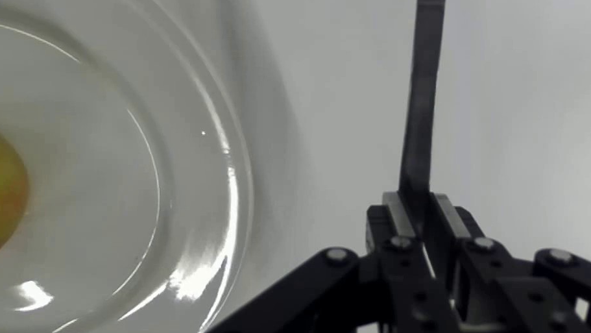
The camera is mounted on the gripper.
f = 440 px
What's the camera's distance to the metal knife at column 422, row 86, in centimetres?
15.7
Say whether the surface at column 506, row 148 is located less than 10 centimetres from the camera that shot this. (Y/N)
N
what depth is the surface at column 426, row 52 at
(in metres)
0.153
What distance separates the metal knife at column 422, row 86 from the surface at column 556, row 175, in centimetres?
15.6
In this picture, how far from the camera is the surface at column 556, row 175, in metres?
0.259
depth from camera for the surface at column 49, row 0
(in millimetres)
199
